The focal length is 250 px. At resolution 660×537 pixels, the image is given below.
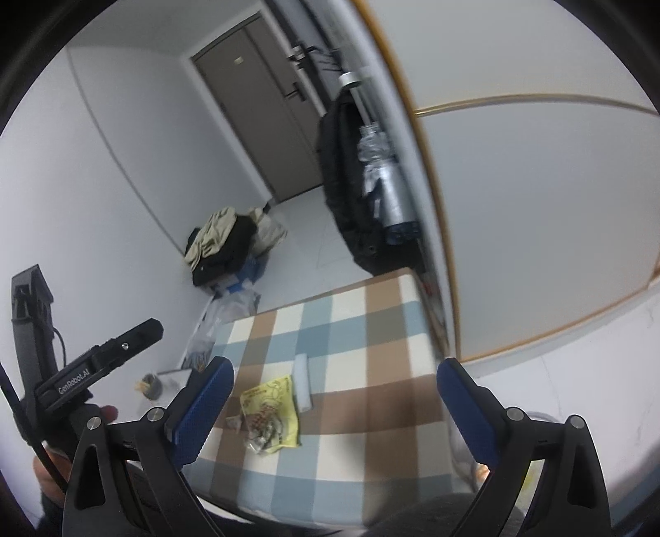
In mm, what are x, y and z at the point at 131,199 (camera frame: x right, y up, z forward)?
(-1144, 488, 1021)

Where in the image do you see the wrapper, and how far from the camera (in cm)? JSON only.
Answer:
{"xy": [270, 409], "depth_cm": 33.8}

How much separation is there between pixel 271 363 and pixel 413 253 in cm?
37.4

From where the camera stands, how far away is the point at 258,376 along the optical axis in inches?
16.06

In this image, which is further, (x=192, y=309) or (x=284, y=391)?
(x=192, y=309)

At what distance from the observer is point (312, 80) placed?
2.306 ft

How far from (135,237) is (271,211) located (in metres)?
1.60

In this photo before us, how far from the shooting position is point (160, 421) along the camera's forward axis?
6.0 centimetres

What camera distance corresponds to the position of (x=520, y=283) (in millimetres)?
383

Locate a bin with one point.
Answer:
(464,447)

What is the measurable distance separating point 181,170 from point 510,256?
1940 millimetres

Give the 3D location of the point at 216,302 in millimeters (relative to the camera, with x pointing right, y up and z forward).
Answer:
(-676, -85, 1330)

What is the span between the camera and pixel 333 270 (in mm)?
1288

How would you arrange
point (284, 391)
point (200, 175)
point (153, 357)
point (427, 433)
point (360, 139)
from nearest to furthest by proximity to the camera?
1. point (427, 433)
2. point (284, 391)
3. point (360, 139)
4. point (153, 357)
5. point (200, 175)

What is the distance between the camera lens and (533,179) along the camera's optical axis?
0.827 feet

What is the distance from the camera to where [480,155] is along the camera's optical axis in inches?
9.73

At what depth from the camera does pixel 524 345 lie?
51.0 cm

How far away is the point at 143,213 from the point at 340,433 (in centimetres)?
150.1

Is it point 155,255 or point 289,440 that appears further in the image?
point 155,255
